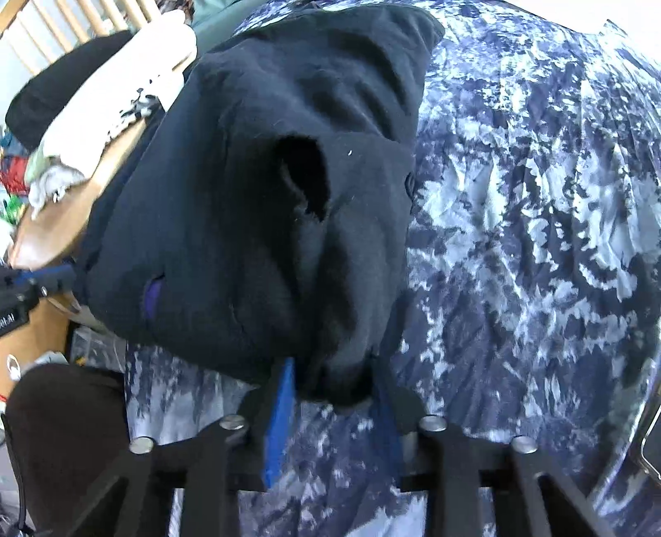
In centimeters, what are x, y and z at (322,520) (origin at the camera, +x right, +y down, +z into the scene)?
(-0.5, 11.3, 11.6)

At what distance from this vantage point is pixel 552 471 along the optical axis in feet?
0.140

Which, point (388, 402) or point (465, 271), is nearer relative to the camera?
point (388, 402)

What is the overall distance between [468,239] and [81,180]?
15.49 inches

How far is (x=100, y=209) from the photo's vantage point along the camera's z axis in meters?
0.171

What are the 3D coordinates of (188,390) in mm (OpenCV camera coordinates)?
(-86, 62, 162)

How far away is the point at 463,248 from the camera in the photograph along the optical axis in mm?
141

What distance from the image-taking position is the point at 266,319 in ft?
0.422

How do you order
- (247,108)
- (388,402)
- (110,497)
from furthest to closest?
1. (247,108)
2. (388,402)
3. (110,497)

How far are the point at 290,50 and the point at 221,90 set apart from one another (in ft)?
0.257

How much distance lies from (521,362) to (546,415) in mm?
29

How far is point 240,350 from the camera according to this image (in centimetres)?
13.3

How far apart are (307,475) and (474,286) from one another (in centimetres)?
12.0

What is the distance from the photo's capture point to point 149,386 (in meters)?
0.172

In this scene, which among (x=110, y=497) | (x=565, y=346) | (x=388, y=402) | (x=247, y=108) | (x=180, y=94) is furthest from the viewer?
(x=180, y=94)

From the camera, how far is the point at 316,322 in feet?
0.393

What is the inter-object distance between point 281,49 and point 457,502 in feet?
0.967

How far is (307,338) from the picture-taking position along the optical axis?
12.2 cm

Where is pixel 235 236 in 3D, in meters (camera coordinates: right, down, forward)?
(-0.047, -0.024, 0.143)

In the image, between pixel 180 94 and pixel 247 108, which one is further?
pixel 180 94

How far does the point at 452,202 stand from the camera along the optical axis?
0.491ft

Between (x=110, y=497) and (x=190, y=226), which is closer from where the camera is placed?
(x=110, y=497)
